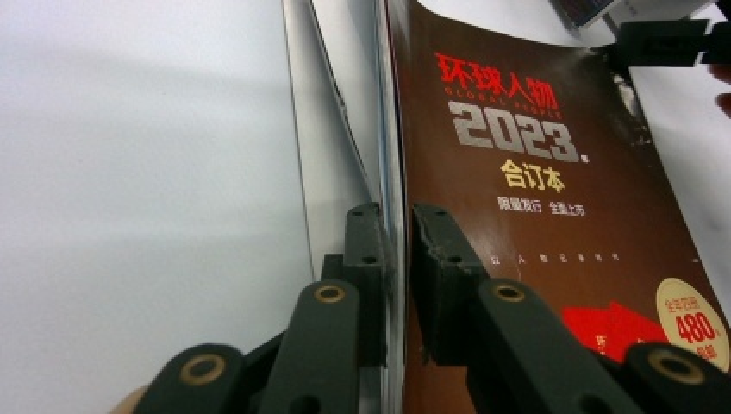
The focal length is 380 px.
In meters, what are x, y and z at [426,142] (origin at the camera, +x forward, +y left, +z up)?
(0.152, -0.025, 0.027)

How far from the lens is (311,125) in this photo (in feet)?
0.449

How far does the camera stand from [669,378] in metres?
0.054

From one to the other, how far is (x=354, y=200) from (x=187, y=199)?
52 mm

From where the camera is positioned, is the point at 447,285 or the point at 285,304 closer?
the point at 447,285

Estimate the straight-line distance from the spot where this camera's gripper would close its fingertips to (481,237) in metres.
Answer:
0.045

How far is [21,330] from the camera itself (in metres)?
0.085

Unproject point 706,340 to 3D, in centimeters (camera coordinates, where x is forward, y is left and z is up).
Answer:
(18.6, -17.1, -6.7)

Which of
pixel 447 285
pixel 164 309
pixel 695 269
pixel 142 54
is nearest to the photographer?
pixel 447 285

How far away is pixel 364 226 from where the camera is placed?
93mm

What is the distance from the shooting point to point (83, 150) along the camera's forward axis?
103mm

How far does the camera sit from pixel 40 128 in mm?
100

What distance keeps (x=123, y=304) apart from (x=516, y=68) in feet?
0.694

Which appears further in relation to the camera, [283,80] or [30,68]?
[283,80]

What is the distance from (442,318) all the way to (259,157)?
8.1cm

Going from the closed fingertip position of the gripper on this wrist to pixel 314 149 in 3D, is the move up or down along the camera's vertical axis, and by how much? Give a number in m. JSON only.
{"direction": "up", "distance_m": 0.028}

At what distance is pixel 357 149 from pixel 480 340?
80mm

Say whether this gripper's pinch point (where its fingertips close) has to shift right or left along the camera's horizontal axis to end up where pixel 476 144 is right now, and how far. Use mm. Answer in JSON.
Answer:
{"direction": "right", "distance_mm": 41}

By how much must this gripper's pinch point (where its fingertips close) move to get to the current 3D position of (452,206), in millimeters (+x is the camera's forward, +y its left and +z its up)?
(27, -23, 8)

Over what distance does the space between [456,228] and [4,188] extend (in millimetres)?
112

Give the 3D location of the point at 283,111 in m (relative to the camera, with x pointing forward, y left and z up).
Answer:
(0.135, 0.029, 0.035)

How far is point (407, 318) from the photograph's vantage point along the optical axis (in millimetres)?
88

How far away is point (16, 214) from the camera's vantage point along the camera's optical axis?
0.091m

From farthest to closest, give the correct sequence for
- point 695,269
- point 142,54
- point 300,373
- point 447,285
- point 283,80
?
point 695,269, point 283,80, point 142,54, point 447,285, point 300,373

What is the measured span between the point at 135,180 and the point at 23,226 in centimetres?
2.7

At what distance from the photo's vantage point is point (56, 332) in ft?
0.286

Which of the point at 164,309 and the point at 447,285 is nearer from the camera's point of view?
the point at 447,285
